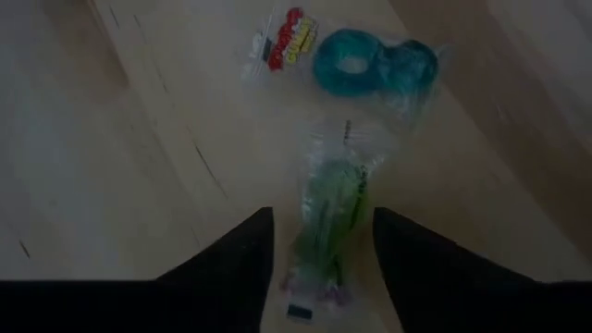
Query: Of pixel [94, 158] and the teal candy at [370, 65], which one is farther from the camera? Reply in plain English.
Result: Probably pixel [94, 158].
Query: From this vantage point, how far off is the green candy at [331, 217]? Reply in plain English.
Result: It's about 11.6cm away.
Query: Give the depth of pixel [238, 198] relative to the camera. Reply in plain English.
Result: Looks like 12.4cm.
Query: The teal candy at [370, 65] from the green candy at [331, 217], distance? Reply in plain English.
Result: It comes to 5.9cm.
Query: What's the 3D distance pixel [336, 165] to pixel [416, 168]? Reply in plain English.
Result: roughly 3.0cm
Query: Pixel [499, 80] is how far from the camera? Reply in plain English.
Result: Roughly 10.8cm.
